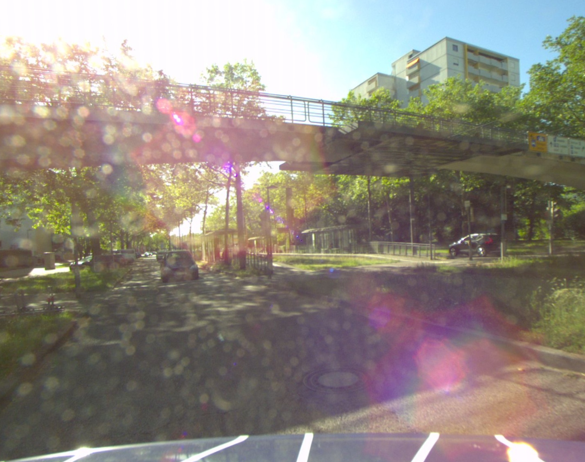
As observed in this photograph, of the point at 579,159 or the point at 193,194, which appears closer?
the point at 579,159

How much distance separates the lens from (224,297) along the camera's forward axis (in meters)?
12.5

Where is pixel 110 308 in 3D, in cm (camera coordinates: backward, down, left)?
(-1181, 244, 566)

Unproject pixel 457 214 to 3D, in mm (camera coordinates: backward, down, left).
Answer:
(-47518, -2170, -21592)

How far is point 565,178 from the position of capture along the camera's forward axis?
22751 mm

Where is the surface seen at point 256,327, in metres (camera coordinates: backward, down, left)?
(-7.55, 1.99, 0.71)

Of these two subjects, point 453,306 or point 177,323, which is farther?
point 177,323

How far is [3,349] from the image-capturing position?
618 cm

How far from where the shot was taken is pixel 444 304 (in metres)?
7.70

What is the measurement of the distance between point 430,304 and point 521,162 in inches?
663

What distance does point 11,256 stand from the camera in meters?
44.8

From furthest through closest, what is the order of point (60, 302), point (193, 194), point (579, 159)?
point (193, 194) > point (579, 159) > point (60, 302)

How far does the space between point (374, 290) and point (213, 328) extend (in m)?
4.68

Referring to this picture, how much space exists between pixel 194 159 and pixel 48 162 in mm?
4219

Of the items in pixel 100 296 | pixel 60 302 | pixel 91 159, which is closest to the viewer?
pixel 91 159

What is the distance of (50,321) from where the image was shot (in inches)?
354

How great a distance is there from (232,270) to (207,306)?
11842mm

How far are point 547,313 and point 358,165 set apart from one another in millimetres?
12369

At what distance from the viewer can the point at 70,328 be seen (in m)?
8.23

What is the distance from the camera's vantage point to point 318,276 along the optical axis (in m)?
16.8

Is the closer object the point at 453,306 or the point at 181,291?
the point at 453,306

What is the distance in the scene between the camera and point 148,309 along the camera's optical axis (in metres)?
11.2

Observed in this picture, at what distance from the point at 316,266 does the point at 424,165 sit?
8.48 meters
